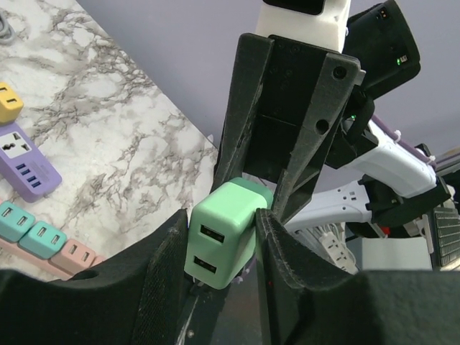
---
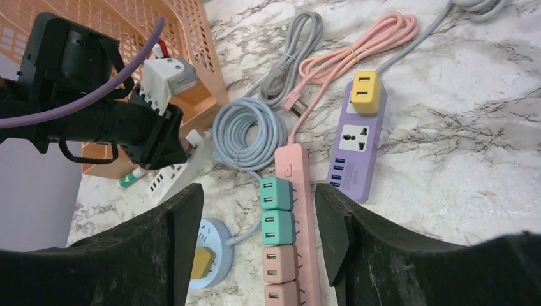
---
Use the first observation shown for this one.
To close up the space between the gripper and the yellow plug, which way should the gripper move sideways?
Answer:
left
